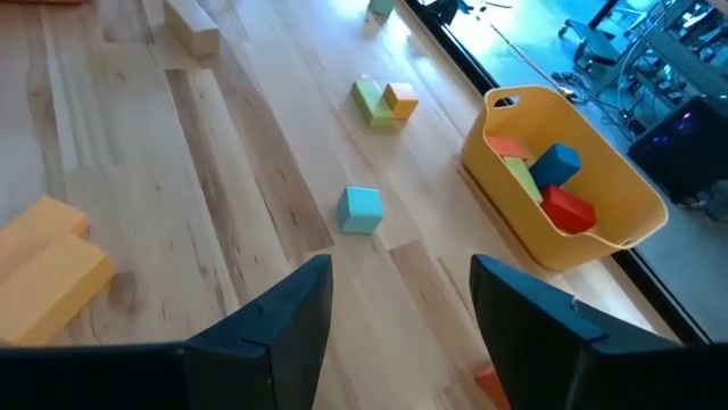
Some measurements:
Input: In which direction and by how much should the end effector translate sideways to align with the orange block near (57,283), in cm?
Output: 18.4cm to the left or so.
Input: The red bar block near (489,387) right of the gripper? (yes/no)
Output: Yes
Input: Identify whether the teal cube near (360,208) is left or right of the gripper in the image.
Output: Left, that's it.
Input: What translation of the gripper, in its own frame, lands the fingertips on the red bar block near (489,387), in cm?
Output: Go 7.9cm to the right, 17.1cm down and 11.7cm forward.
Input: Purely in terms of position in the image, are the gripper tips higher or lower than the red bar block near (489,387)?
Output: In the image, the gripper tips appear higher than the red bar block near (489,387).
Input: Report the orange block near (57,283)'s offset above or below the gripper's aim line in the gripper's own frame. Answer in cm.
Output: For the arm to point straight at the orange block near (57,283), its up/down shift in the end effector's frame is 5.5cm down.
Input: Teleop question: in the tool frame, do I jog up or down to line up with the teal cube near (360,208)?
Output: For pointing at the teal cube near (360,208), the required vertical shift in the tool frame is down.
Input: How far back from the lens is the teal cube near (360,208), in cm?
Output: The teal cube near (360,208) sits about 30.5cm away.
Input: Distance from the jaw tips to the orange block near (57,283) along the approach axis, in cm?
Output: About 7.9cm, forward only.
